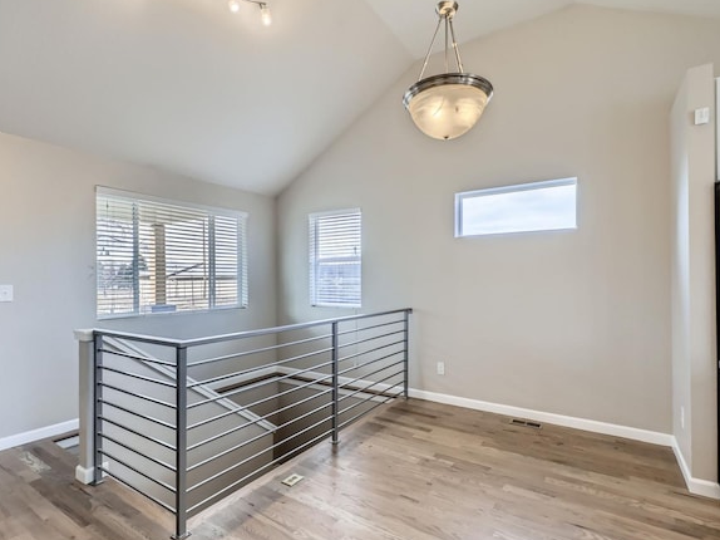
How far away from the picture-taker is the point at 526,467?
8.14 feet

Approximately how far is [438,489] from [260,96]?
3411mm

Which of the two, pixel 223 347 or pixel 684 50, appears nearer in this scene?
pixel 684 50

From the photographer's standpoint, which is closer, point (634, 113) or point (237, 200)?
point (634, 113)

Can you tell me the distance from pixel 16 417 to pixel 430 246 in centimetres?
366

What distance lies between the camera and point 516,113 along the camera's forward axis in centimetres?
335

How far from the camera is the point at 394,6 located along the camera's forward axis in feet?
10.6

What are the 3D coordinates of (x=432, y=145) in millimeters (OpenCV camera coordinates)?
(715, -1230, 3786)

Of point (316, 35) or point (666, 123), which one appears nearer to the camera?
point (666, 123)

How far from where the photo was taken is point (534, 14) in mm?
3229

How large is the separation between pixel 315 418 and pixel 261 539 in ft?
9.38

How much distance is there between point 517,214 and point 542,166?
44cm

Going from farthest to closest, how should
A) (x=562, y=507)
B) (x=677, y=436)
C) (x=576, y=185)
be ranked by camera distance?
(x=576, y=185) → (x=677, y=436) → (x=562, y=507)

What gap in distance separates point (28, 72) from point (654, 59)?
438 cm

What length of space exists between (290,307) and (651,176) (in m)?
3.91

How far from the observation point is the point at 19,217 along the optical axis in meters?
3.02

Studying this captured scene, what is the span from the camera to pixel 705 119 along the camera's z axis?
2.12 m

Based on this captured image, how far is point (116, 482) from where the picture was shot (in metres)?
2.39

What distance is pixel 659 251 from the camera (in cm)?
277

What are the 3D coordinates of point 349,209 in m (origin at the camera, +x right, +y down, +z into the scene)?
(-0.12, -0.68, 4.35)

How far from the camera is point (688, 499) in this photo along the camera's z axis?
2084 millimetres

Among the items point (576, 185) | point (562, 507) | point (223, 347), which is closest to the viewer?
point (562, 507)

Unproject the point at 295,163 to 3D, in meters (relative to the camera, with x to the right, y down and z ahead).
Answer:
(-0.75, -1.24, 4.55)
